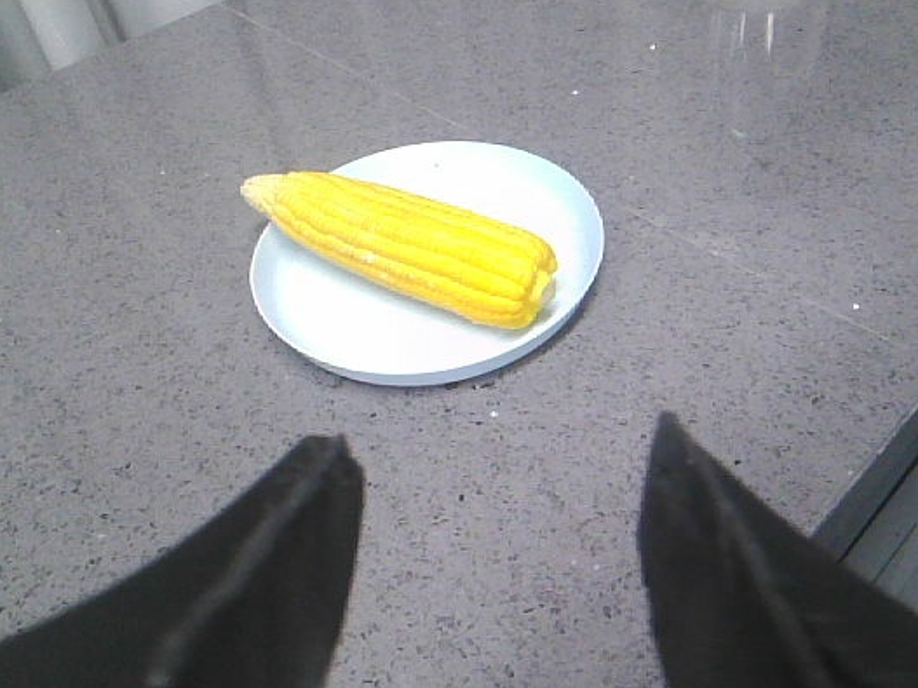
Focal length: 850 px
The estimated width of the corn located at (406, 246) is five centimetres.
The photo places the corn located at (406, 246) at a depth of forty-one centimetres.
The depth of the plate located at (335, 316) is forty-three centimetres.
